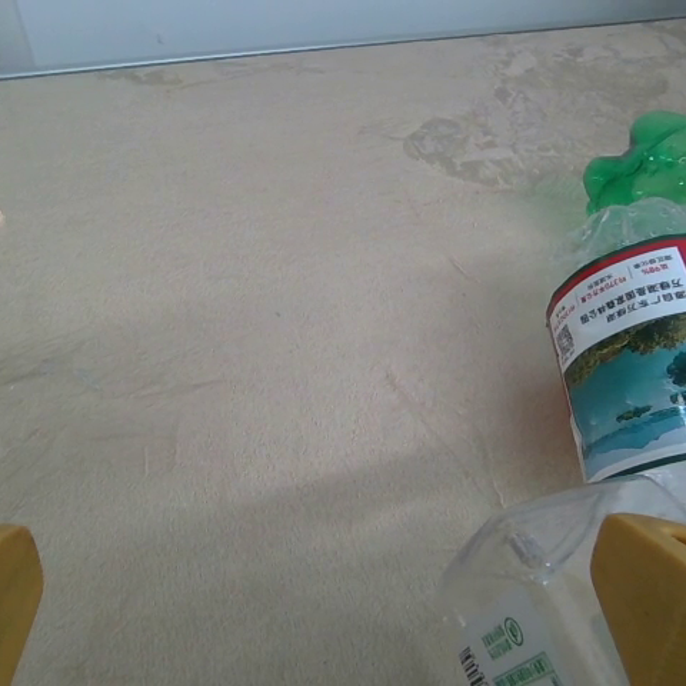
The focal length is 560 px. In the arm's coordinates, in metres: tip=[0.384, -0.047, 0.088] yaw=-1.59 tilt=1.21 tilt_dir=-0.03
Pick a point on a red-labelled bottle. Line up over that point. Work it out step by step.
Red-labelled bottle: pixel (662, 358)
Spot straight below the gripper: (295, 655)
Offset right in the image: about 0.092 m
Offset up in the image: about 0.057 m
Image right, in the arm's axes = (cos(yaw), sin(yaw)) = (cos(-1.59), sin(-1.59)) = (-0.019, -1.000)
Image up, in the arm's axes = (-sin(yaw), cos(yaw)) = (1.000, -0.019)
Move = offset right * image right + offset up * image up = 0.092 * (-0.019, -1.000) + 0.057 * (1.000, -0.019) = (0.055, -0.093) m
Target = tip + move = (0.384, -0.047) + (0.055, -0.093) = (0.439, -0.140) m
Length of the move = sqrt(0.055^2 + (-0.093)^2) = 0.108 m
Lined up before moving (within 0.02 m)? 0.108 >= 0.02, so no
